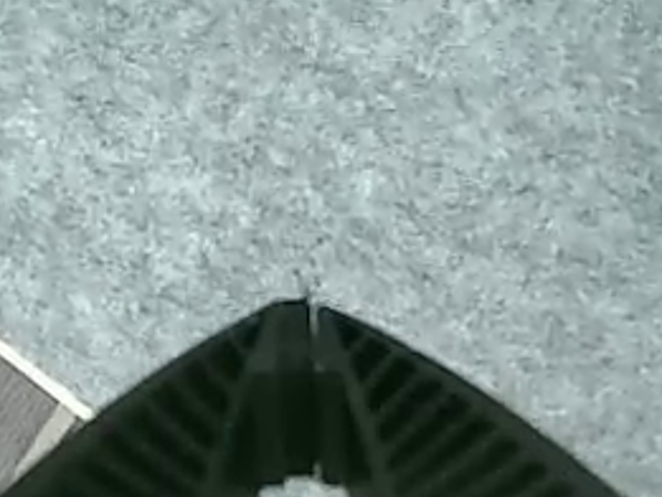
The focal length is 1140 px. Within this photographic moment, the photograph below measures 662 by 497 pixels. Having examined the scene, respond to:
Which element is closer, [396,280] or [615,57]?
[615,57]

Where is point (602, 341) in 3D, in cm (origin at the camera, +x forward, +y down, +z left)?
(24.1, 1.9, -5.7)

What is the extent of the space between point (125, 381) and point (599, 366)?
10.9 centimetres

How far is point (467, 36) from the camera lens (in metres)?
0.235

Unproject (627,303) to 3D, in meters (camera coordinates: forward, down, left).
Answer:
(0.238, 0.011, -0.062)

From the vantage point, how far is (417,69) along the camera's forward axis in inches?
9.41

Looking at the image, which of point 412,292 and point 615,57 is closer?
point 615,57

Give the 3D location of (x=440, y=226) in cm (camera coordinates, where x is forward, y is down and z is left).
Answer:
(24.5, -0.5, -2.3)

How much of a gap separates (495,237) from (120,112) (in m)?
0.089

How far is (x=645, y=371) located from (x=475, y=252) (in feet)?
0.141

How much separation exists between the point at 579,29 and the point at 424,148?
4.1 cm

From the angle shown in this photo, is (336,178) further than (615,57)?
Yes

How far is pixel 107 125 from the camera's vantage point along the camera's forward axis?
0.856 feet

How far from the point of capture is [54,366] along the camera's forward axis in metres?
0.278

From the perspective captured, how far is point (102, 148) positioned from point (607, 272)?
116 mm

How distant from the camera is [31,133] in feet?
0.874

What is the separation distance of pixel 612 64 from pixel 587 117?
0.039ft

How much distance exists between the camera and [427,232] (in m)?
0.246

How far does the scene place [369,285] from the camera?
25.2 cm

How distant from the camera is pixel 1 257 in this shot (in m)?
0.275

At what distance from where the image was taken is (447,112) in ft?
0.785
